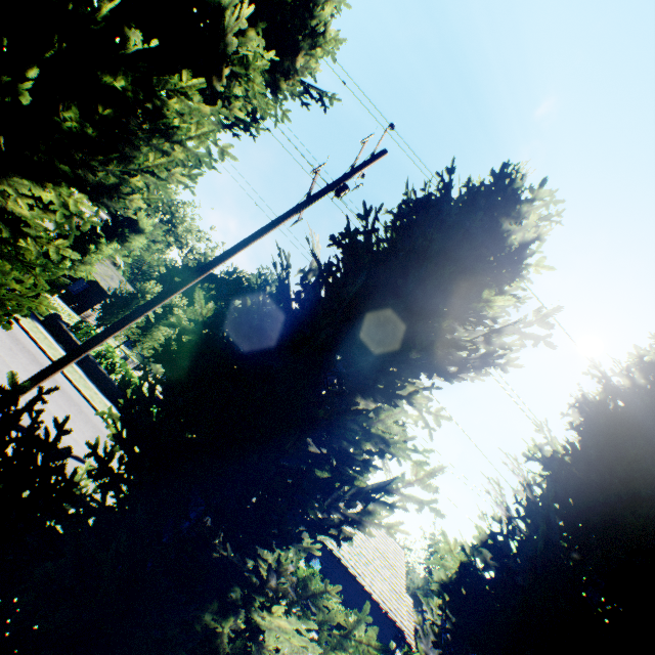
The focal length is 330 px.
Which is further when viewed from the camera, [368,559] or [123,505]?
[368,559]

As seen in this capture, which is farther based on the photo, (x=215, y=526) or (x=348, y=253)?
(x=348, y=253)

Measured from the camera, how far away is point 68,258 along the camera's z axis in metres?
21.7

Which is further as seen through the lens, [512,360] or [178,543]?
[512,360]

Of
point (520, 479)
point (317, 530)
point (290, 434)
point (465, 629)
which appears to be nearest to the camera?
point (290, 434)

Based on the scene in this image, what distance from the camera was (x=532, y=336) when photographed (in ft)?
15.0

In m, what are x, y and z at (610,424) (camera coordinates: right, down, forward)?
(5.38, 1.84, 6.23)

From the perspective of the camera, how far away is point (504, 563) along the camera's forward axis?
5.68 meters

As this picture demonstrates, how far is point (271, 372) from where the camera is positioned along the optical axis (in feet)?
14.9

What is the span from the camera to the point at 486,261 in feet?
18.0

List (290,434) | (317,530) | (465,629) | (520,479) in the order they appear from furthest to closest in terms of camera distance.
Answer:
(520,479) → (465,629) → (317,530) → (290,434)

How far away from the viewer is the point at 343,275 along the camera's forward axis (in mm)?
4969

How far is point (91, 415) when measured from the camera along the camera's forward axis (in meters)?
14.5

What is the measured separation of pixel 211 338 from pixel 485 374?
3982mm

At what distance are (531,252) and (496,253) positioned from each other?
52cm

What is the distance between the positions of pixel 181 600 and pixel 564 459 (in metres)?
7.35

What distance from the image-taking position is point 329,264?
5082 millimetres

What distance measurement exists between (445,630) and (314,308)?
18.2 feet

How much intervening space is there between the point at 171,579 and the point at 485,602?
474cm

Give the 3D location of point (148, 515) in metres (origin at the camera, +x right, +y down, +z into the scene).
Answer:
(-1.88, 1.98, 3.45)

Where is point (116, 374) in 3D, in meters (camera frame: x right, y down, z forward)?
(-12.58, 2.77, 19.50)

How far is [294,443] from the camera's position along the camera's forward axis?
339cm

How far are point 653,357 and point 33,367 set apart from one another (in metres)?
19.1
